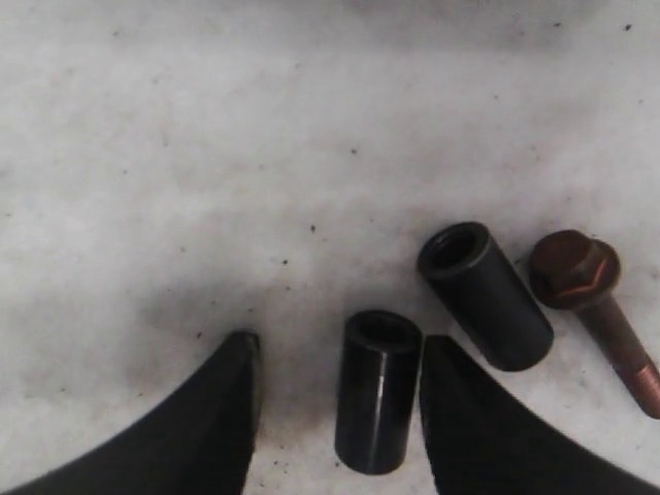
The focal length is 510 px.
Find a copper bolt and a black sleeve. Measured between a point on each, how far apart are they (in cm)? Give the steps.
Copper bolt: at (589, 295), depth ≈ 11.4 cm
Black sleeve: at (377, 392), depth ≈ 10.5 cm
Offset across the image ≈ 5.1 cm
Depth offset = 11.4 - 10.5 = 0.9 cm
Distance = √(offset across the image² + depth offset²) = √(5.1² + 0.9²) = 5.2 cm
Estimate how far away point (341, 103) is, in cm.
10.4
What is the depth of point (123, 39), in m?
0.092
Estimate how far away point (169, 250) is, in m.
0.106
